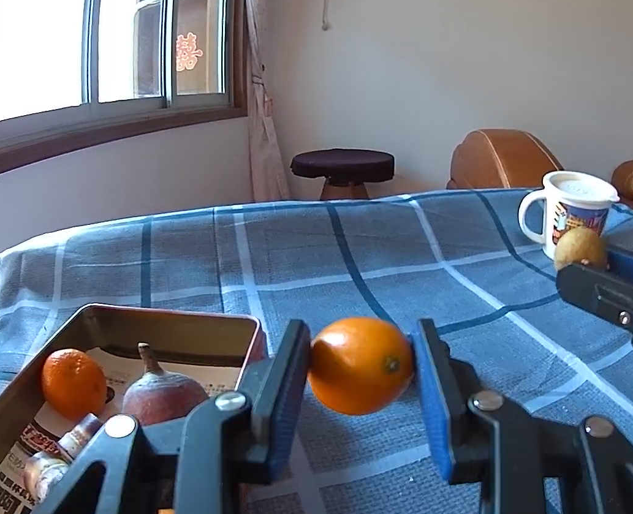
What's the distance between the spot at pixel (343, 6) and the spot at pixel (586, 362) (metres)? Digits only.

2.57

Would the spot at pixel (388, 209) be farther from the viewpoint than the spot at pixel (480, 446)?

Yes

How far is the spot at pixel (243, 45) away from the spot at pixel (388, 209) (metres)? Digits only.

2.13

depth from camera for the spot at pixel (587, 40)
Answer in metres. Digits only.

1.69

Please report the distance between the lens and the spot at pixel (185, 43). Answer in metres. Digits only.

1.73

